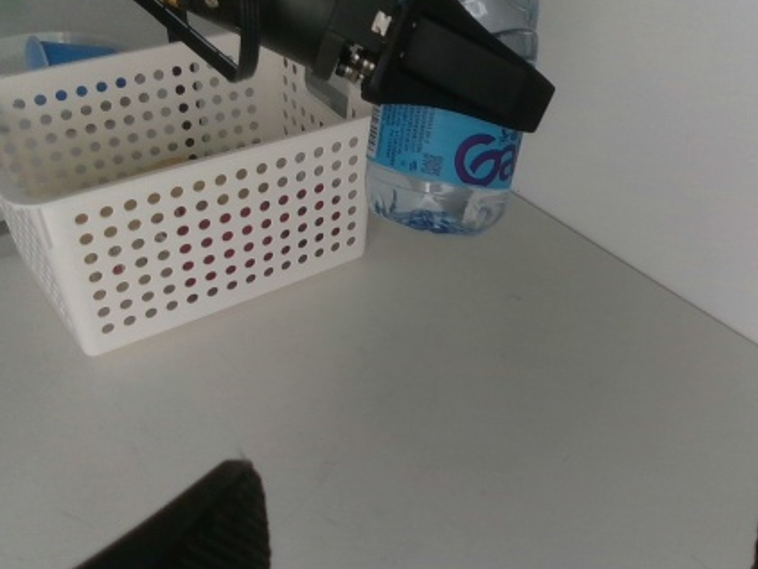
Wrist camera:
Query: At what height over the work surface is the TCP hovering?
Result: 31.8 cm
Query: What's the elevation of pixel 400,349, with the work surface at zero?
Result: 0.0 cm
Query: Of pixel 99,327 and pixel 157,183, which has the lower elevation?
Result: pixel 99,327
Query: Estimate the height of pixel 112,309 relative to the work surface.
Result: 5.6 cm
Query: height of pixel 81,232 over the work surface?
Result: 12.5 cm
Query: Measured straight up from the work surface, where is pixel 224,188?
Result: 12.7 cm
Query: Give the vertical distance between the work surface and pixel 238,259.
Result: 5.9 cm
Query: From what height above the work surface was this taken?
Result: 41.4 cm
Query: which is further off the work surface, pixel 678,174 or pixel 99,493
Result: pixel 678,174
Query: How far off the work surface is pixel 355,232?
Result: 4.2 cm
